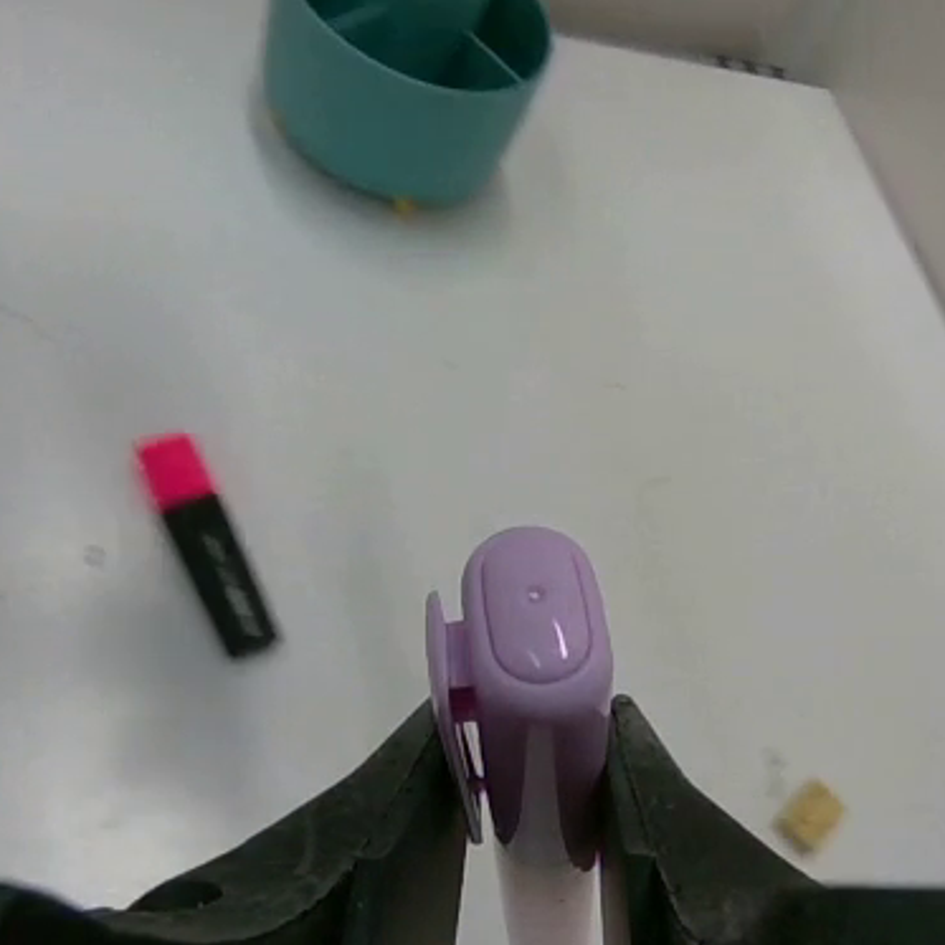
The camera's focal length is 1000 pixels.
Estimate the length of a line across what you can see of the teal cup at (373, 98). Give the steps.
True span ~ 14.2 cm
Endpoints: (267, 98), (530, 98)
Span in pixels = 530 - 267 = 263 px
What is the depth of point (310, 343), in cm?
50.9
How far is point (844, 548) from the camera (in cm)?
60.7
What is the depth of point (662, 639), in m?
0.519
